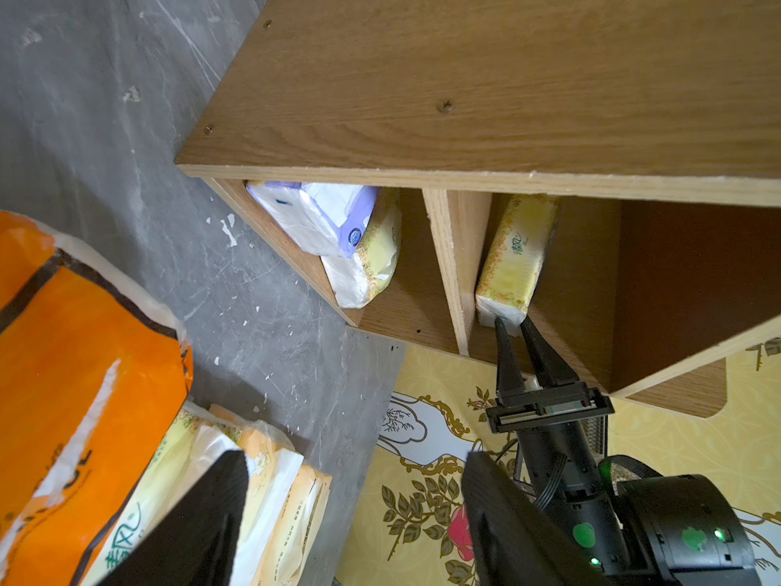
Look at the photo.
1. Operator question: is the orange pack to the gripper's left in this view? Return JSON.
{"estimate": true}
2. What's the along-axis gap between the gripper tips and the orange pack? I need it in centimetres. Return JSON.
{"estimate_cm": 1.5}
3. Vertically, in the gripper's view, how far is the orange pack from the jaws' center line? I need it in centimetres. Return JSON. Count up as positive.
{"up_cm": 2.0}
